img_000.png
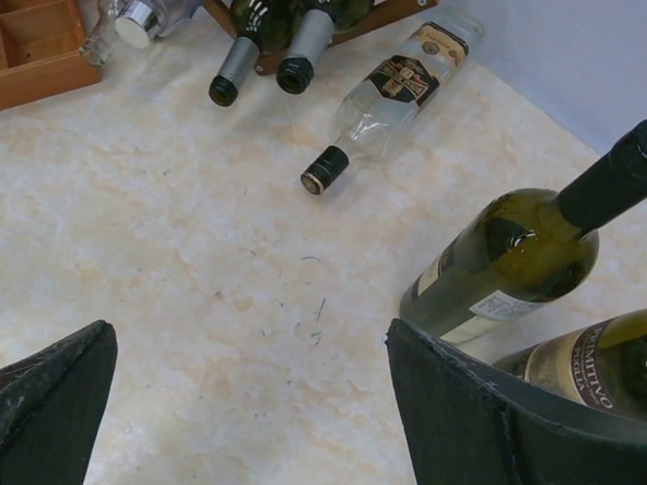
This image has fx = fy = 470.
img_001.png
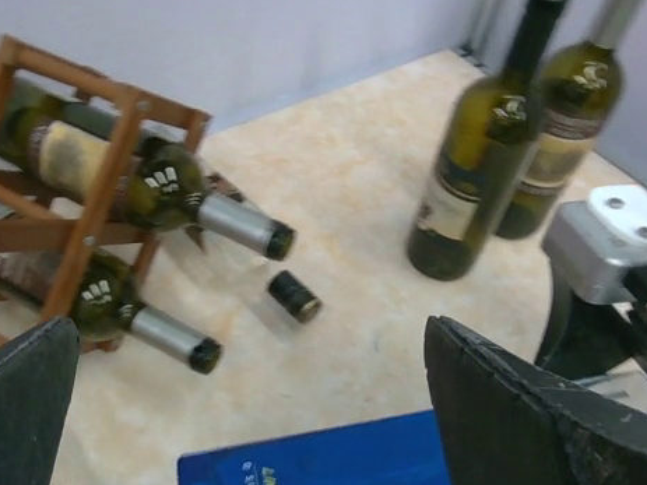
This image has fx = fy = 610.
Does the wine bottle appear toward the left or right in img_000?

Right.

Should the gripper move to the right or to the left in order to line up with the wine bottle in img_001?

Left.

